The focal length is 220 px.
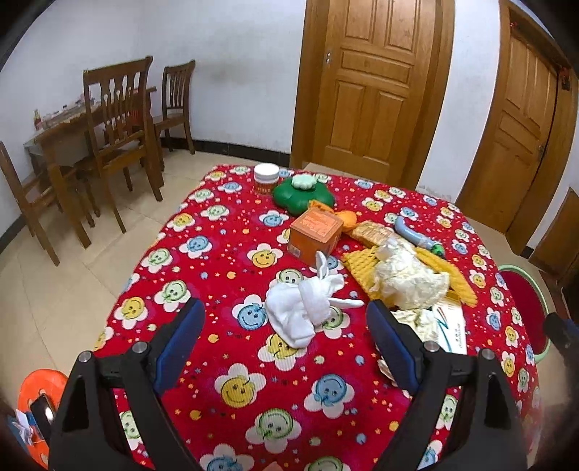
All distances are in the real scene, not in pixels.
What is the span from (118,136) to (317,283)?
122.4cm

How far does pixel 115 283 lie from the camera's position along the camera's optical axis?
2.683ft

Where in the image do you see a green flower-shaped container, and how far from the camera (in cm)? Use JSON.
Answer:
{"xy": [302, 195], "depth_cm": 32.0}

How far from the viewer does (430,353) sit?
62mm

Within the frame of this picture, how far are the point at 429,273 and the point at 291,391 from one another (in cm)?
15.1

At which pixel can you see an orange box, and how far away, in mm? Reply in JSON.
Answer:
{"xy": [315, 232], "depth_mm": 230}

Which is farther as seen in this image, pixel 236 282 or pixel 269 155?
pixel 269 155

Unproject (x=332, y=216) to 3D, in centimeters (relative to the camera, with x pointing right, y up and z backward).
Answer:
(5.2, 2.8, -25.5)

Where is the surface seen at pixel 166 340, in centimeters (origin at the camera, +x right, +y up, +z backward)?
(-4.7, -3.9, -7.1)

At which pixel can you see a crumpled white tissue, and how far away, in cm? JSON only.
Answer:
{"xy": [304, 308], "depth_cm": 17.4}

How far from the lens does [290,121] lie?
4.842ft

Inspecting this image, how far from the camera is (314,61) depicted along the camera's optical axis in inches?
45.93

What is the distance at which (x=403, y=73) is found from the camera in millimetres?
1081

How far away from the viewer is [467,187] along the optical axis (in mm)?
1198

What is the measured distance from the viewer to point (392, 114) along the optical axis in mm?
1314

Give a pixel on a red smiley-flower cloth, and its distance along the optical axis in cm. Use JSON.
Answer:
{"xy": [231, 275], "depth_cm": 23.2}

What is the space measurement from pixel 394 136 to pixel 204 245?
1663mm

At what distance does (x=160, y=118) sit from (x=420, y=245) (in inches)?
88.93

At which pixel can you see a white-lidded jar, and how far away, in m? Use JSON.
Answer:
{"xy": [266, 178], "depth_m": 0.337}

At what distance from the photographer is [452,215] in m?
0.380

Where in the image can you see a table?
(75, 123)

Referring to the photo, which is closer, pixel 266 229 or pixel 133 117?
pixel 266 229

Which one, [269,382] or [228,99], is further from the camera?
[228,99]
